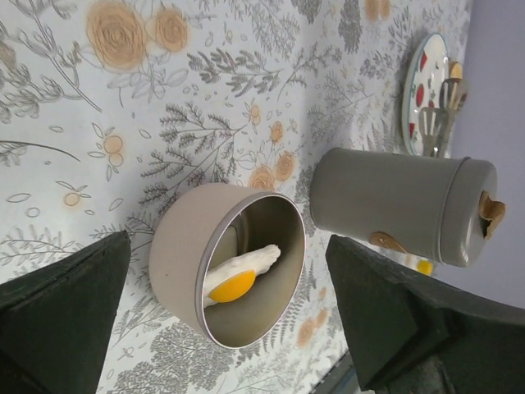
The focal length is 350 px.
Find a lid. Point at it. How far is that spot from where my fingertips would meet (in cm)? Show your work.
Where the fingertips would meet: pixel (229, 245), depth ≈ 14.9 cm
Lid: pixel (472, 211), depth ≈ 30.4 cm
Ahead = object depth − fingertip depth = 30.4 − 14.9 = 15.5 cm
Right of the fingertips ≈ 20.9 cm
Down from the fingertips ≈ -1.0 cm
Straight-line distance = √(ahead² + right² + down²) = √(15.5² + 20.9² + (-1.0)²) = 26.0 cm
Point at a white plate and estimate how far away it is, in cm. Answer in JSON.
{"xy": [427, 74], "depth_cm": 61.0}
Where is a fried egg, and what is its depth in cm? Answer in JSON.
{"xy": [229, 279], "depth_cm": 25.4}
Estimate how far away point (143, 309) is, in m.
0.266
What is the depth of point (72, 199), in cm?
21.1
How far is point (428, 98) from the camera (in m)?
0.637
